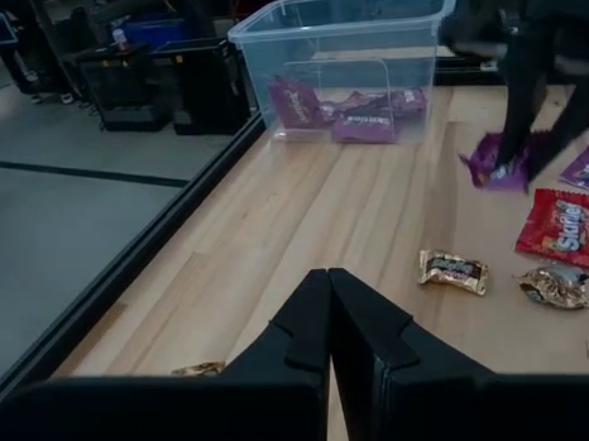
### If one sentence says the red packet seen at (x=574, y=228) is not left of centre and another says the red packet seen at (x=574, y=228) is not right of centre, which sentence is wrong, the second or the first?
the second

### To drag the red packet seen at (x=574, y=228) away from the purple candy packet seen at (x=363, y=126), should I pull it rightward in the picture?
yes

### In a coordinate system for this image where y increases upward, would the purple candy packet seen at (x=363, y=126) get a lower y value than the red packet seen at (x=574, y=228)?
no

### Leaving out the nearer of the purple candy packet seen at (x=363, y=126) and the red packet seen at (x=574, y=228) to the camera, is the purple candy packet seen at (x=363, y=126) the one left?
yes

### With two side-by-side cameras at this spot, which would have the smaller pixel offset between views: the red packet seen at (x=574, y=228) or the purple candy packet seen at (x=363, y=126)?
the purple candy packet

